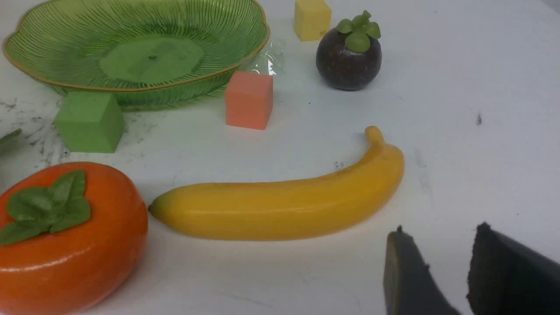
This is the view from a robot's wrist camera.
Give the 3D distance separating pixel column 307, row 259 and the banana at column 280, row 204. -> 0.042 meters
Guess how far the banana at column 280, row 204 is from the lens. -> 0.255 meters
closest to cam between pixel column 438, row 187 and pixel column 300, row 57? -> pixel column 438, row 187
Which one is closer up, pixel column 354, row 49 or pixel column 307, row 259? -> pixel column 307, row 259
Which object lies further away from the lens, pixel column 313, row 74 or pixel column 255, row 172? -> pixel column 313, row 74
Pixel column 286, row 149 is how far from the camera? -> 0.340 meters
